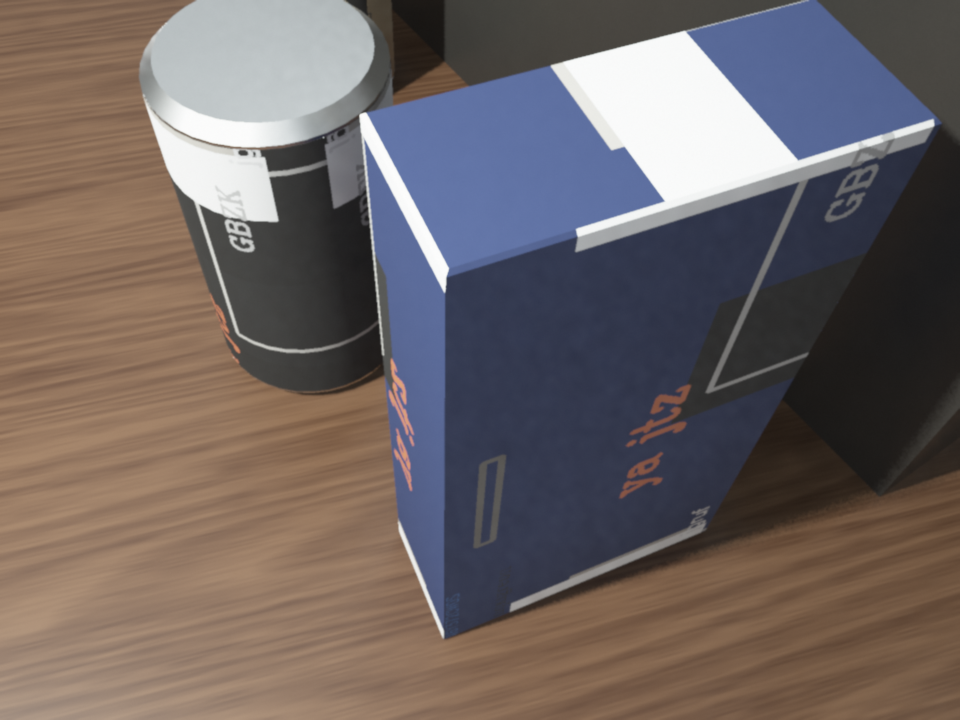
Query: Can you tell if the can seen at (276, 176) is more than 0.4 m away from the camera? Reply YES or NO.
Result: NO.
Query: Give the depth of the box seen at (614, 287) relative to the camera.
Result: 0.156 m.
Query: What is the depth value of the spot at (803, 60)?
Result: 0.164 m.
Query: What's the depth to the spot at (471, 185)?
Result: 0.144 m.
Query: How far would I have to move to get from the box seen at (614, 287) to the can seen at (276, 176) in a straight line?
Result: 0.114 m.
